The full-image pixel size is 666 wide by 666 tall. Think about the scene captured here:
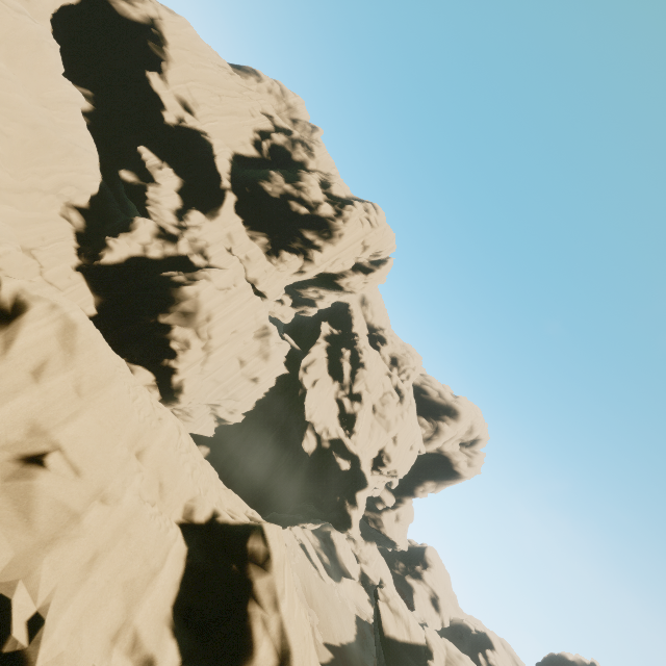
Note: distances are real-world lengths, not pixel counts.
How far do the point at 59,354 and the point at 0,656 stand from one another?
16.1ft

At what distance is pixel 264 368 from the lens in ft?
127

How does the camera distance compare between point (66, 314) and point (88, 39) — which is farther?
point (88, 39)

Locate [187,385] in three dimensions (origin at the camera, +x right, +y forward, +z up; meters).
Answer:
(-13.89, 31.86, -5.03)

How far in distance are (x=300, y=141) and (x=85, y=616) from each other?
164 feet

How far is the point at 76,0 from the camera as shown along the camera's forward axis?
32312mm

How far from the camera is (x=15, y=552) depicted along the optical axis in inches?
212

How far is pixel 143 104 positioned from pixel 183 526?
42.0m

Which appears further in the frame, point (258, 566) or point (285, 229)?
point (285, 229)

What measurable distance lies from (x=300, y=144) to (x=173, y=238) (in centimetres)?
2400

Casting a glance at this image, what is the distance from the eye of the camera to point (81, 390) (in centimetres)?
718

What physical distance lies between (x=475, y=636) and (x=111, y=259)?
3173 inches

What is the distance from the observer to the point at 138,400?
874cm

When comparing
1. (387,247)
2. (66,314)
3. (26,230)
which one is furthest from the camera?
(387,247)

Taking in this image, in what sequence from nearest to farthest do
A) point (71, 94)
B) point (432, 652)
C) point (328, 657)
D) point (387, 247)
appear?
point (71, 94) < point (432, 652) < point (387, 247) < point (328, 657)

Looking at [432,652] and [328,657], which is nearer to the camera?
[432,652]

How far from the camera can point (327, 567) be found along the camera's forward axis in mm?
66188

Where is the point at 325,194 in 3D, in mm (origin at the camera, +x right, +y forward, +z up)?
(-929, 39625, 16531)

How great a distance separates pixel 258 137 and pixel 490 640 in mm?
86143

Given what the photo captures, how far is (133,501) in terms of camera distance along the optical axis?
22.1ft

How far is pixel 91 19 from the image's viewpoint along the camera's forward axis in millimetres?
33625

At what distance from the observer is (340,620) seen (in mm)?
57625

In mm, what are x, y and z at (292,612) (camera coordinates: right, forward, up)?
(-882, 7332, -6152)
